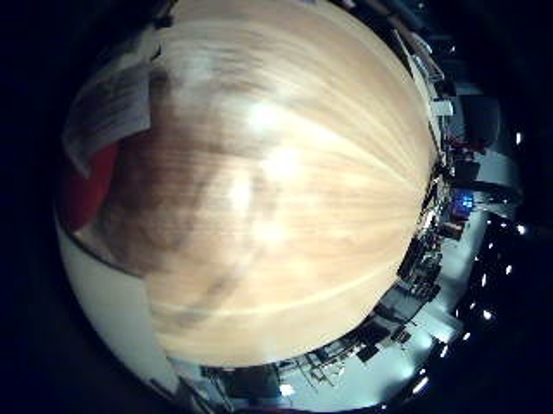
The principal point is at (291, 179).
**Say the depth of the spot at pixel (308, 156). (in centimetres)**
8.5 centimetres

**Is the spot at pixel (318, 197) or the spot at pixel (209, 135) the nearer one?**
the spot at pixel (209, 135)

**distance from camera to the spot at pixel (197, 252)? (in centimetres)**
6.7 centimetres

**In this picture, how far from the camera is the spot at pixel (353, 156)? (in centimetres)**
10.1 centimetres

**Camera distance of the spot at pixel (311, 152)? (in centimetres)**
8.6 centimetres

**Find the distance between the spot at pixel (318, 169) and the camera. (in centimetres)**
9.0 centimetres

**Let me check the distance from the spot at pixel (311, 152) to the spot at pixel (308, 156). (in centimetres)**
0.4 centimetres

